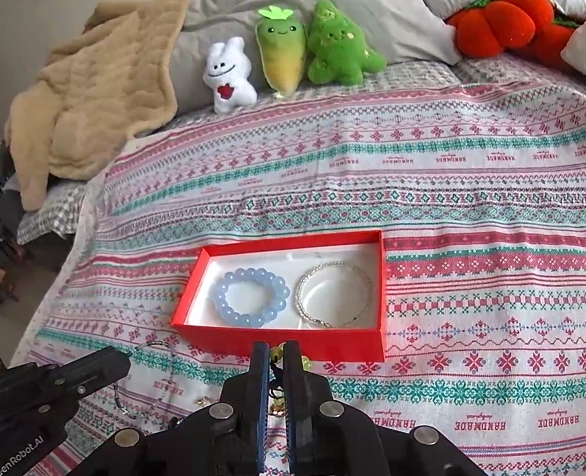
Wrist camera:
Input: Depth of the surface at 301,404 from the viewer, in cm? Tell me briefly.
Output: 7.9 cm from the camera.
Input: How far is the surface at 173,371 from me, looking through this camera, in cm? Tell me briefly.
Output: I'd estimate 27.2 cm.
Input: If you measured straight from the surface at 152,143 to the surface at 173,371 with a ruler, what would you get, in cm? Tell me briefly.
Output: That's roughly 53.8 cm.
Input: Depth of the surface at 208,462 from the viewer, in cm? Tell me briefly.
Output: It's roughly 5.5 cm from the lens.
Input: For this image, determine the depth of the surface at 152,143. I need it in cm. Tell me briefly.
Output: Somewhere near 62.5 cm.
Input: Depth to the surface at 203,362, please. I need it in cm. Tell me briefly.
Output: About 28.1 cm.
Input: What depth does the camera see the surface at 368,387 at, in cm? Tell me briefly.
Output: The camera is 20.8 cm from the surface at 368,387.
